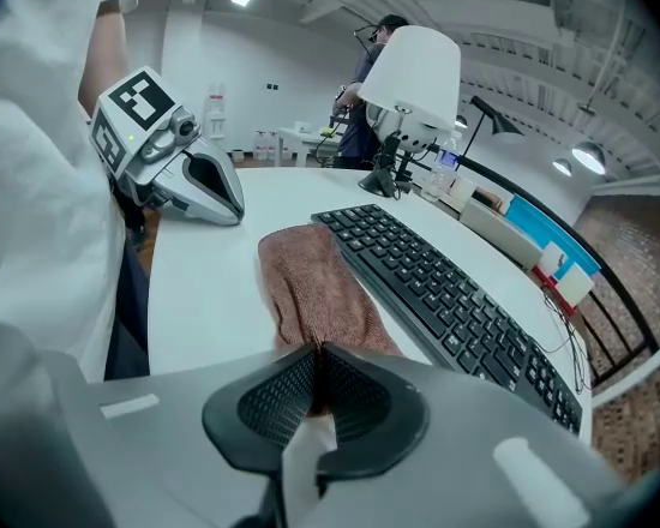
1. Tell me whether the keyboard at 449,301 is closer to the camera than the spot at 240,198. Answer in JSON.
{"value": true}
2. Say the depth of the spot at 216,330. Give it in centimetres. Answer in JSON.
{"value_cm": 11.3}
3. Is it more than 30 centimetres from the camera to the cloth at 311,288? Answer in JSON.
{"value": false}
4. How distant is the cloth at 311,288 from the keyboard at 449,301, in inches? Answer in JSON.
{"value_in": 5.4}
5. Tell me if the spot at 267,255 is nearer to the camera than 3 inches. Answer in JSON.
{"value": false}
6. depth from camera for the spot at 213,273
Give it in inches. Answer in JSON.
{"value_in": 5.8}
